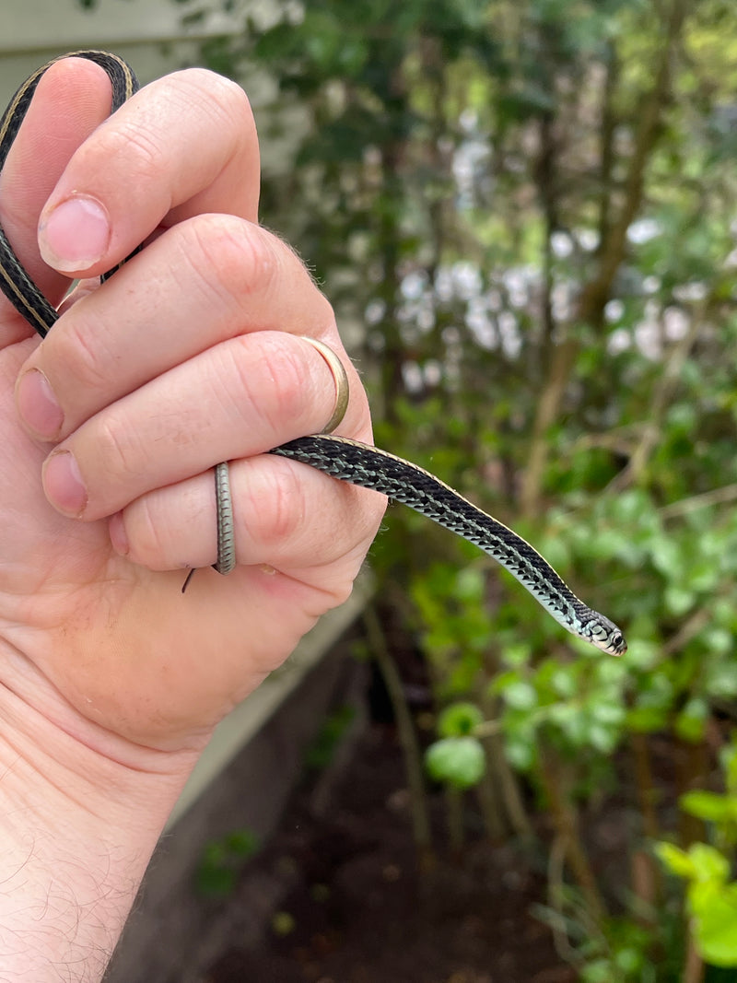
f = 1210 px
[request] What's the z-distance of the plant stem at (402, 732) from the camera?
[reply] ~71.8 centimeters
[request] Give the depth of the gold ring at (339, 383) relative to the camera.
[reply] ~25.6 centimeters
